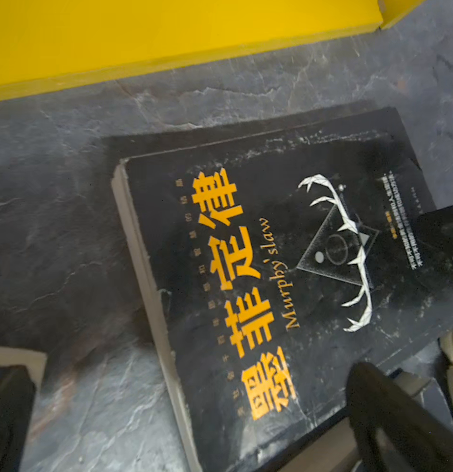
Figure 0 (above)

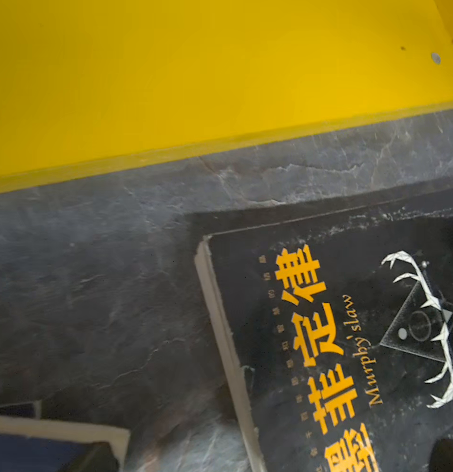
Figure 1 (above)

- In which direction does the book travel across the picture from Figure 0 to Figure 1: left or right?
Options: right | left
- right
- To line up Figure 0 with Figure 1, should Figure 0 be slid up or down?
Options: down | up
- down
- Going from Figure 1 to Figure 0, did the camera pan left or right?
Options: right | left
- right
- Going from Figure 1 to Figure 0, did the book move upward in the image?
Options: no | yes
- yes
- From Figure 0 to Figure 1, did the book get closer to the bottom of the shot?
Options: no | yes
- yes
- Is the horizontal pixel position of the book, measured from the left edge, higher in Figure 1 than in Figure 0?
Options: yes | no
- yes
